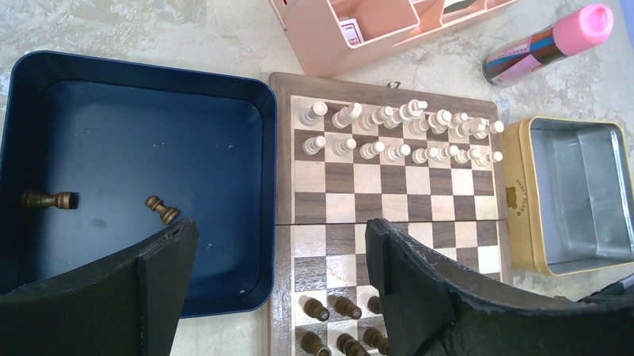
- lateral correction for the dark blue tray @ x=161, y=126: left
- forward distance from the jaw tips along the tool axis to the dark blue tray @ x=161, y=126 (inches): 6
